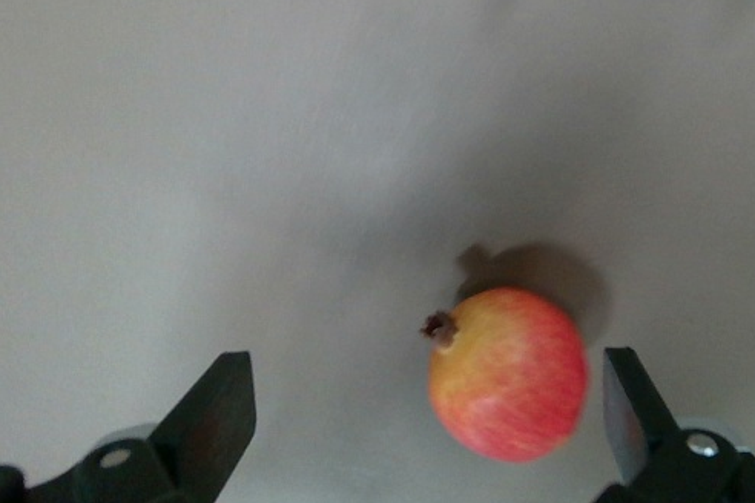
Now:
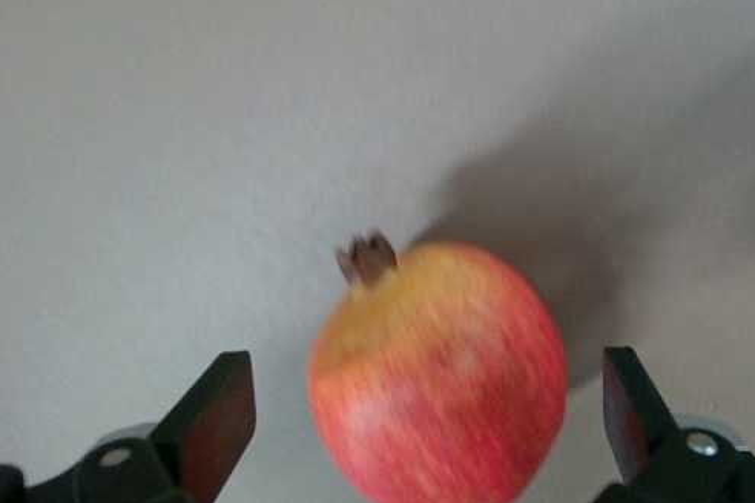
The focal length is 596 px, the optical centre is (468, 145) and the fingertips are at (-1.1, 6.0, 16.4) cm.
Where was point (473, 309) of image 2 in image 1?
[513, 347]
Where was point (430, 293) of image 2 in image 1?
[484, 346]
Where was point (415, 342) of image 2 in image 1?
[485, 378]
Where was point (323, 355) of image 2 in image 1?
[434, 395]
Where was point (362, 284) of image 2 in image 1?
[442, 348]
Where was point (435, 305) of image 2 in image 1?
[489, 353]
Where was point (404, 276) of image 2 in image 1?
[466, 337]
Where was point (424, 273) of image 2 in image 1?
[477, 332]
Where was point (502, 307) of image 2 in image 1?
[530, 338]
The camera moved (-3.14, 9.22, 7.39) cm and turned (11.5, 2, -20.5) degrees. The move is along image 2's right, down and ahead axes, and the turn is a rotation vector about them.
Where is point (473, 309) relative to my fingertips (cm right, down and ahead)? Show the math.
In image 1: (513, 347)
Lens distortion: small
With the camera's turn undone = (513, 347) rotated by (-11.5, -2, 20.5) degrees = (393, 489)
Parallax in y = 489 - 309 = 180 px
Pixels from centre = 489 - 145 = 344 px
Depth = (focal length * move down - pixels from centre * move ahead) / parallax = (596 * 9.22 - 344 * 7.39) / 180 = (5495.12 - 2542.16) / 180 = 2952.96 / 180 = 16.4 cm
Right of the camera = (x - centre x) * depth / focal length = (473 - 468) * 16.4 / 596 = 0.1 cm
Down from the camera = (y - centre y) * depth / focal length = (309 - 145) * 16.4 / 596 = 4.5 cm
From the fingertips = (right, down, depth) - fingertips = (0.1, 4.5, 16.4) - (-1.1, 6.0, 16.4) = (1.2, -1.5, 0.0) cm
Between the fingers? maybe
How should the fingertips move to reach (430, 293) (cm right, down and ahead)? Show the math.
In image 1: (484, 346)
Lens distortion: small
With the camera's turn undone = (484, 346) rotated by (-11.5, -2, 20.5) degrees = (363, 477)
Parallax in y = 477 - 293 = 184 px
Pixels from centre = 477 - 145 = 332 px
Depth = (focal length * move down - pixels from centre * move ahead) / parallax = (596 * 9.22 - 332 * 7.39) / 184 = (5495.12 - 2453.48) / 184 = 3041.64 / 184 = 16.5 cm
Right of the camera = (x - centre x) * depth / focal length = (430 - 468) * 16.5 / 596 = -1.1 cm
Down from the camera = (y - centre y) * depth / focal length = (293 - 145) * 16.5 / 596 = 4.1 cm
From the fingertips = (right, down, depth) - fingertips = (-1.1, 4.1, 16.5) - (-1.1, 6.0, 16.4) = (0.0, -1.9, 0.1) cm
Between the fingers? maybe
